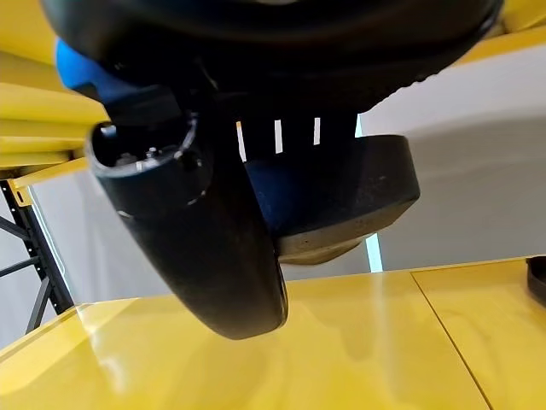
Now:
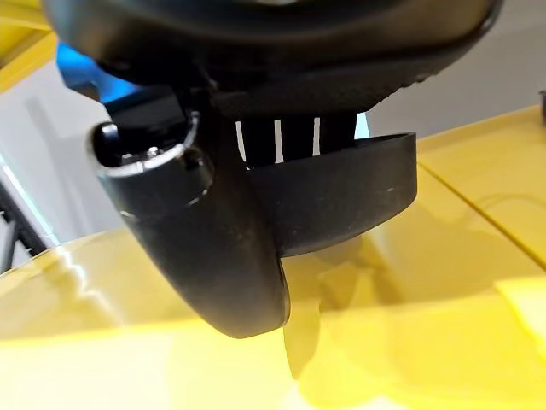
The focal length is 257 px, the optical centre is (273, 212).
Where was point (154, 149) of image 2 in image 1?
on the gripper
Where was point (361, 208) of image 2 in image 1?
moved
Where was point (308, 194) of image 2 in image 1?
moved
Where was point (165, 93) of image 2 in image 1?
on the gripper
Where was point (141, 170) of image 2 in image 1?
on the gripper
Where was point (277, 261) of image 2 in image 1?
on the gripper
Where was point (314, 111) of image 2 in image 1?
on the gripper
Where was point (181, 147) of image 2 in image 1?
on the gripper
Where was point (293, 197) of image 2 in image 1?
moved
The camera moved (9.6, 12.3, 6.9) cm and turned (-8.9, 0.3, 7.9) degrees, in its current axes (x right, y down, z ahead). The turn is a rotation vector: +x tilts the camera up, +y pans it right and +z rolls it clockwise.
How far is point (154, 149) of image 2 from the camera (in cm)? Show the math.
In image 1: it moves with the camera, so can't triangulate
Estimated depth: about 5.9 cm
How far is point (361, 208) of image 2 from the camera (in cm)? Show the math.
In image 1: it moved, so can't triangulate
Estimated depth: about 8.1 cm
